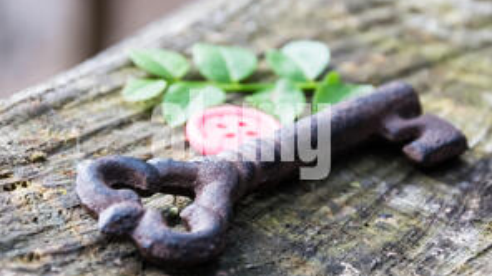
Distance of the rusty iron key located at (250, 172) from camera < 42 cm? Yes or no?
yes
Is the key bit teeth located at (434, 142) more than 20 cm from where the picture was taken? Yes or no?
yes
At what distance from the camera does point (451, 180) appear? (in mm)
about 236 mm
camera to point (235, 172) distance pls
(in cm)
about 21.6 cm
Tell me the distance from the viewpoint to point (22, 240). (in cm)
about 20.3 cm
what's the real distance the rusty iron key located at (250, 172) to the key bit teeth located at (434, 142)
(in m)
about 0.040 m
